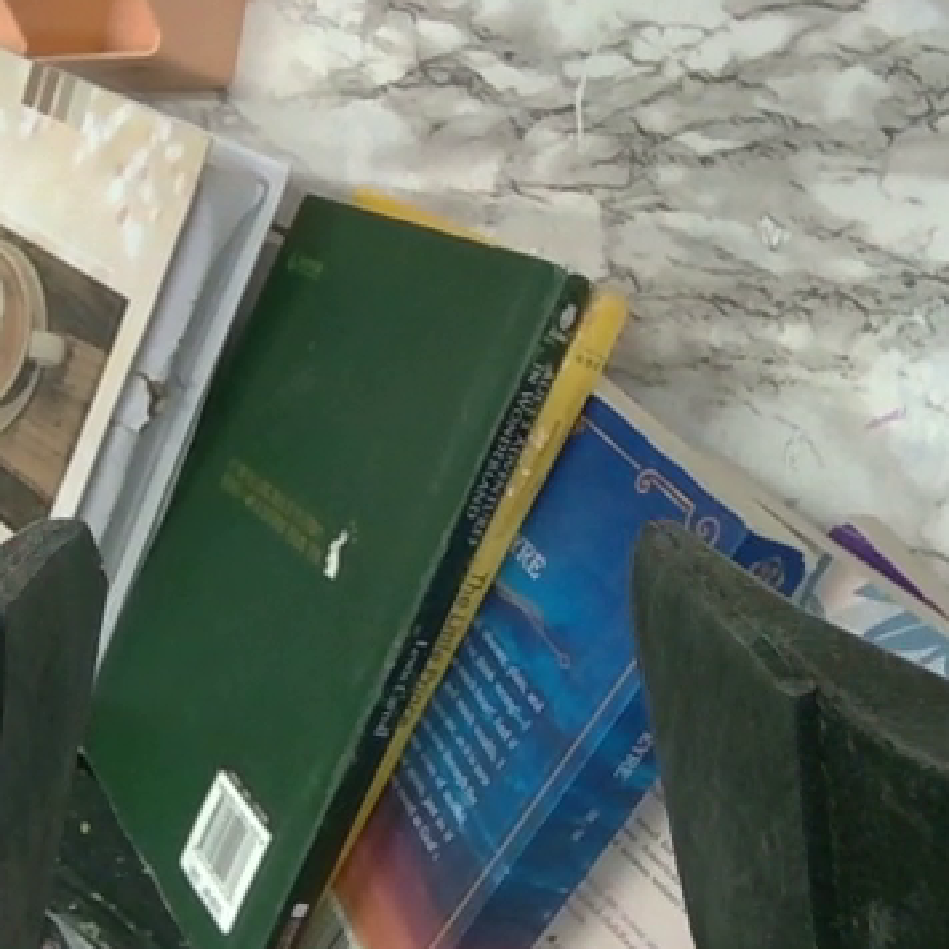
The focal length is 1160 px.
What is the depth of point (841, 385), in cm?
33.4
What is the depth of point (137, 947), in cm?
46.3
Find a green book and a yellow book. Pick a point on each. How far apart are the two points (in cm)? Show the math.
Green book: pixel (374, 398), depth ≈ 34.3 cm
Yellow book: pixel (603, 323), depth ≈ 30.9 cm
Gap in the image plane ≈ 6.5 cm
Depth gap = 34.3 - 30.9 = 3.4 cm
Total distance = √(gap in the image plane² + depth gap²) = √(6.5² + 3.4²) = 7.3 cm
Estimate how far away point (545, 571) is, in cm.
30.9
